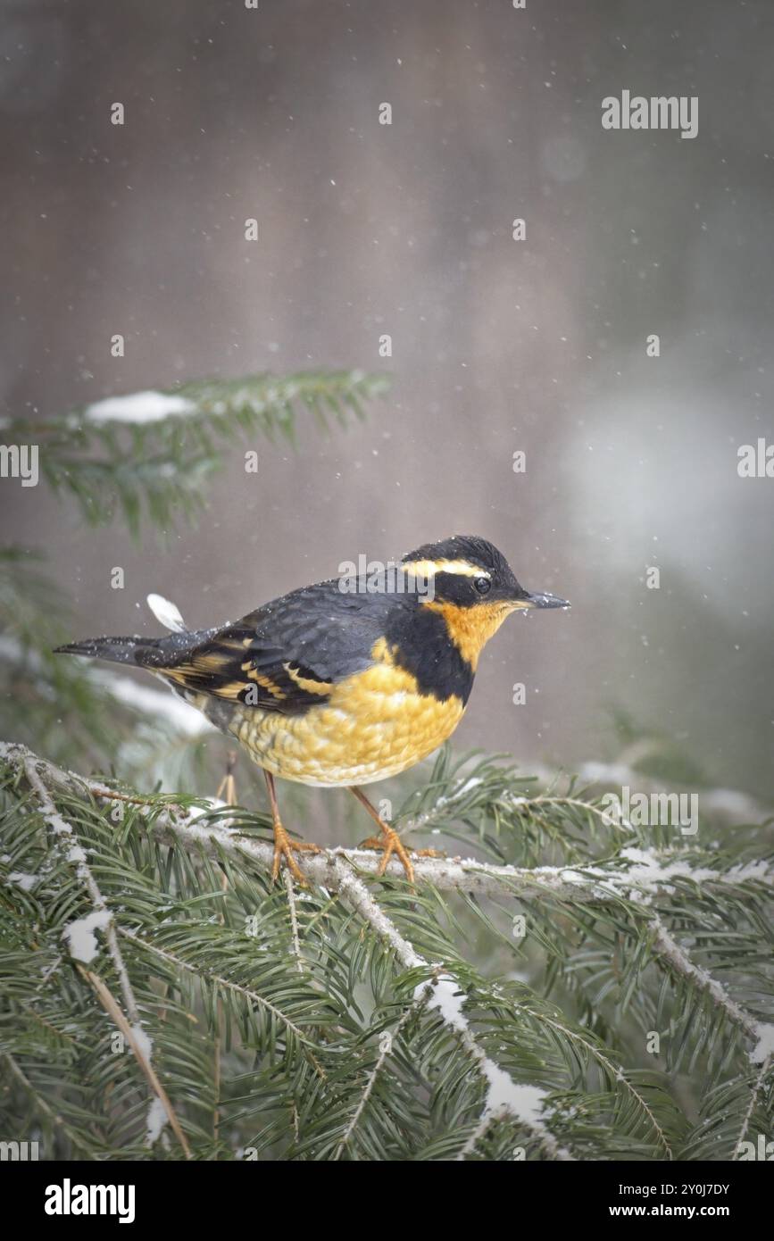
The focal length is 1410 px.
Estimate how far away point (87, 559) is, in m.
0.69
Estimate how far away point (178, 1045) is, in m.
0.46
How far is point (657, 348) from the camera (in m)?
0.73
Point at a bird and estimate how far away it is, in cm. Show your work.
Pixel: (343, 673)
Edge pixels: (56, 651), (566, 602)
Span in pixels = √((566 − 56)² + (651 − 602)²) = 512 px
Physical span ≈ 21.5 cm
Depth = focal length × physical span ÷ span in pixels = 1410 × 21.5 ÷ 512 = 59.2 cm
